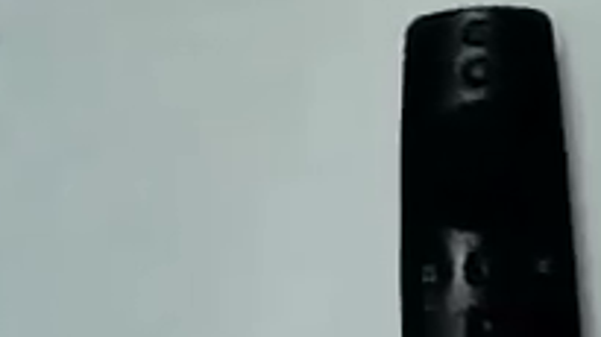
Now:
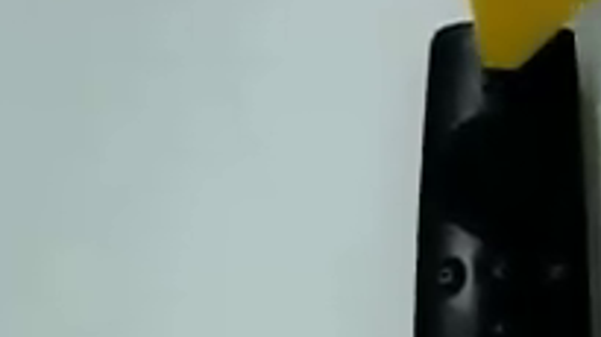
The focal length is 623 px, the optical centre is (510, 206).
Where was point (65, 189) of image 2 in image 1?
out of view
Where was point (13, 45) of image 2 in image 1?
out of view
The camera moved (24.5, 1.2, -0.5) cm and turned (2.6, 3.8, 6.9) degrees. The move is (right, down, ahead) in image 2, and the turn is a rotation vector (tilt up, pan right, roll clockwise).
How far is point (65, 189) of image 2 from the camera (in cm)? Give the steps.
In image 1: out of view, so can't triangulate
Depth by eye ≈ 15.3 cm
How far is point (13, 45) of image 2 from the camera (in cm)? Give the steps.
In image 1: out of view, so can't triangulate
Depth by eye ≈ 17.5 cm
